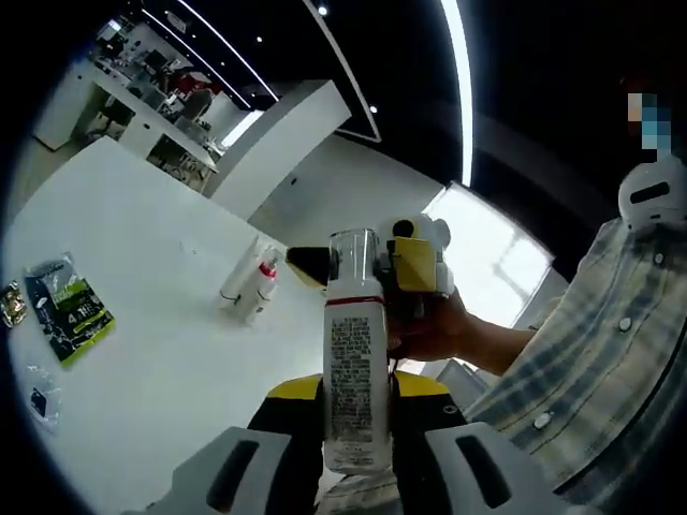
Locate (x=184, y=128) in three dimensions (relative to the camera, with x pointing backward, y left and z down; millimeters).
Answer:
(-1945, 2293, -1941)

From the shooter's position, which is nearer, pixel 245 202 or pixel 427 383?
pixel 427 383

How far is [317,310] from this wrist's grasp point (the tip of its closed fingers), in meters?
0.80

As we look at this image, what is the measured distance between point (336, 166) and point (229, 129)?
351.3cm

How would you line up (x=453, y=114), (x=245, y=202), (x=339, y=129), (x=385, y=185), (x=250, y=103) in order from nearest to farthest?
(x=453, y=114)
(x=245, y=202)
(x=385, y=185)
(x=339, y=129)
(x=250, y=103)

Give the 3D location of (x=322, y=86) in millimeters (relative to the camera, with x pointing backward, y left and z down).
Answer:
(-2121, 386, -2321)

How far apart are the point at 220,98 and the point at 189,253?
5.82m

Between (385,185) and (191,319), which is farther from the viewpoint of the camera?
(385,185)

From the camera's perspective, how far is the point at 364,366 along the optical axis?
9.2 cm

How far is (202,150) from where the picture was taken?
2.02m

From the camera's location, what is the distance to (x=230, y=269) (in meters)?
0.58

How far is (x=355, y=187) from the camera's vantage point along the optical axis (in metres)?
3.07

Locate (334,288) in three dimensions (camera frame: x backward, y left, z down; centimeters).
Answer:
(-10.8, 0.9, 0.8)

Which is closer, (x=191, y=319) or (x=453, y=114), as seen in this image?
(x=191, y=319)

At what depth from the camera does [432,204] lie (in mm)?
2703

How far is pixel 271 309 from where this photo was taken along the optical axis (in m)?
0.60

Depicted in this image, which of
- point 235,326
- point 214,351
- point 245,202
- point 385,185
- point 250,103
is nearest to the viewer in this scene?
point 214,351

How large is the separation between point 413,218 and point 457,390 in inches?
50.69

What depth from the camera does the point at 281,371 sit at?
1.333 feet

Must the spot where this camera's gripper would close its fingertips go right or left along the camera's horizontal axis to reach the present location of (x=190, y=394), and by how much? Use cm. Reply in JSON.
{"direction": "left", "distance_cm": 20.6}

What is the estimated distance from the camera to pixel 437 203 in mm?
2684

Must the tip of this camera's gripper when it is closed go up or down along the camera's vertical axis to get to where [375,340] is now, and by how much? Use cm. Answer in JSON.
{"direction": "up", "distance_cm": 2.0}

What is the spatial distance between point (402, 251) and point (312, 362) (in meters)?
0.50

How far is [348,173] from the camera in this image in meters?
3.17

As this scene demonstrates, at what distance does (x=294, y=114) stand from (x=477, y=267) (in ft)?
9.37

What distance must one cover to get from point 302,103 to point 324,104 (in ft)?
1.08

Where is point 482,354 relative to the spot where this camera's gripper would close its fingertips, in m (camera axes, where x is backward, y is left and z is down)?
(-0.111, -0.163, 0.053)
